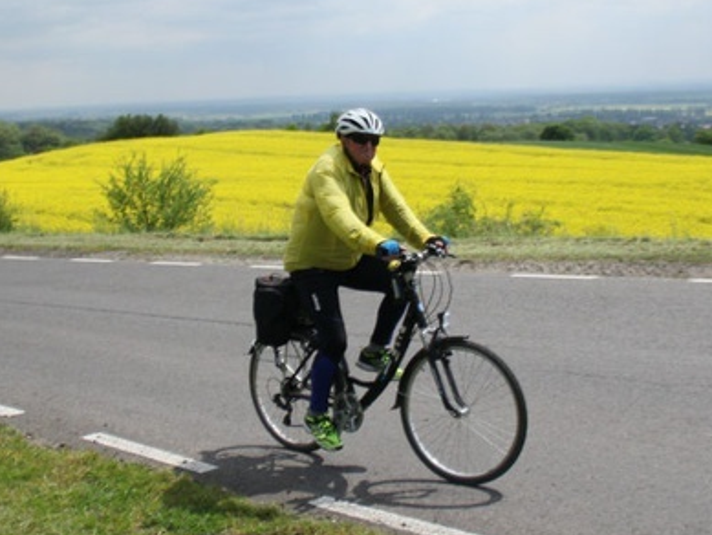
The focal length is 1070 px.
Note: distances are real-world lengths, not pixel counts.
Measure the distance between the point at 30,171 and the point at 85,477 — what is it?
4506 centimetres

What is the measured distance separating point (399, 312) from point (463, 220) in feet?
47.4

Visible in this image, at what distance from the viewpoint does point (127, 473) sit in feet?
18.9

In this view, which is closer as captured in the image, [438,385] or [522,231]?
[438,385]

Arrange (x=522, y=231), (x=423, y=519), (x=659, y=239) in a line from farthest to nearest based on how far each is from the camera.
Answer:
1. (x=522, y=231)
2. (x=659, y=239)
3. (x=423, y=519)

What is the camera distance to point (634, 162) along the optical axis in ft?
135

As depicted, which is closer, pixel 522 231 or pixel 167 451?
pixel 167 451

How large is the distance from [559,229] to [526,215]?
1513mm

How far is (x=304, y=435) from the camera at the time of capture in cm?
637

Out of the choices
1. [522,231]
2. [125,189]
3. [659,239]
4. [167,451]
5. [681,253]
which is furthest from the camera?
[125,189]

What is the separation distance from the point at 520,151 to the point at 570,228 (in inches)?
995

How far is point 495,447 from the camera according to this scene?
5490 mm

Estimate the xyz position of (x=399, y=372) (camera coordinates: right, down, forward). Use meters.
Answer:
(0.24, 0.57, 5.86)

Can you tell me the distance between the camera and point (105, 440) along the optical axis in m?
6.59

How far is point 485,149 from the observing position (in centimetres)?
4937

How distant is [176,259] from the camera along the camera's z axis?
15.5 meters

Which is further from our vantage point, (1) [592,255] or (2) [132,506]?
(1) [592,255]

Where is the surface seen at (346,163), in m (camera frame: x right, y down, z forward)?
(-0.05, -0.54, 5.54)

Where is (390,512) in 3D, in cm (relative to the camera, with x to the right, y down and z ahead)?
(17, 117, 517)

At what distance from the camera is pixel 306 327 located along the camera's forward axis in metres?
6.11

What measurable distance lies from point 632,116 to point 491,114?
1467cm

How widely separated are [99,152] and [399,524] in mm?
51525

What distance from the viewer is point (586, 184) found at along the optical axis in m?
33.3
